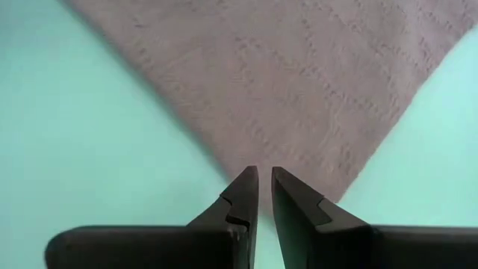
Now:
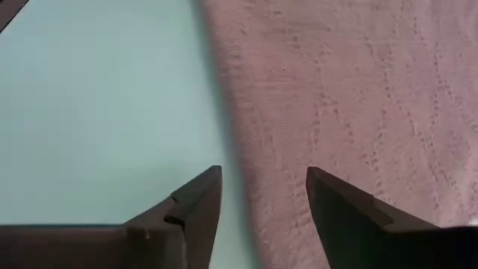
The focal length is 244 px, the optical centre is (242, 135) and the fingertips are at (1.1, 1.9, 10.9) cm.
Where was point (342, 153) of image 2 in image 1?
[281, 78]
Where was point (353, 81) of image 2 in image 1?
[262, 9]
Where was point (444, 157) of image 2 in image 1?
[381, 31]
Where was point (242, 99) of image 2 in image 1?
[166, 84]
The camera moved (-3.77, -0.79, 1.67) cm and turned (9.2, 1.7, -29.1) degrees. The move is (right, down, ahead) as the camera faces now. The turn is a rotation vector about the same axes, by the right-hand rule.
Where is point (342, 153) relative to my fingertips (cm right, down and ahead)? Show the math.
In image 1: (281, 78)
Lens distortion: small
Without the rotation = (281, 78) rotated by (-9.2, -1.7, 29.1) degrees = (286, 140)
Parallax in x = 286 - 342 = -56 px
Pixels from centre = 286 - 242 = 44 px
Depth = (focal length · move right - pixels from centre · move ahead) / parallax = (244 · (-3.77) - 44 · 1.67) / (-56) = (-919.88 - 73.48) / (-56) = -993.36 / (-56) = 17.7 cm
Right of the camera = (x - centre x) · depth / focal length = (342 - 242) · 17.7 / 244 = 7.3 cm
Down from the camera = (y - centre y) · depth / focal length = (153 - 135) · 17.7 / 244 = 1.3 cm
Offset = (right, down, depth) - fingertips = (7.3, 1.3, 17.7) - (1.1, 1.9, 10.9) = (6.2, -0.6, 6.8) cm
Between the fingers? no
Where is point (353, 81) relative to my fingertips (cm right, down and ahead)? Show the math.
In image 1: (262, 9)
Lens distortion: small
Without the rotation = (262, 9) rotated by (-9.2, -1.7, 29.1) degrees = (300, 76)
Parallax in x = 300 - 353 = -53 px
Pixels from centre = 300 - 242 = 58 px
Depth = (focal length · move right - pixels from centre · move ahead) / parallax = (244 · (-3.77) - 58 · 1.67) / (-53) = (-919.88 - 96.86) / (-53) = -1016.74 / (-53) = 19.2 cm
Right of the camera ≈ 8.9 cm
Down from the camera ≈ -4.3 cm
Offset = (right, down, depth) - fingertips = (8.9, -4.3, 19.2) - (1.1, 1.9, 10.9) = (7.8, -6.2, 8.3) cm
Between the fingers? no
